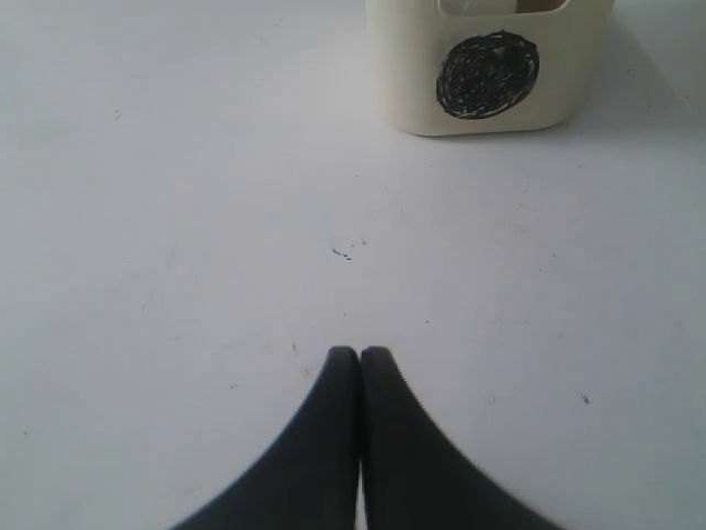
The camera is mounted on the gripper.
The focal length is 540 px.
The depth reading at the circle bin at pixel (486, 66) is 344 mm.
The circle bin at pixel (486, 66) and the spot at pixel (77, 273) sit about 279 mm from each other.
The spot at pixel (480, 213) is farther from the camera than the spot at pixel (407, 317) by 55 mm.
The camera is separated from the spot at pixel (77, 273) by 320 mm.
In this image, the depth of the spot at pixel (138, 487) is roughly 230 mm.
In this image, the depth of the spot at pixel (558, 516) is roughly 214 mm.
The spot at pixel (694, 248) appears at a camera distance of 311 mm.
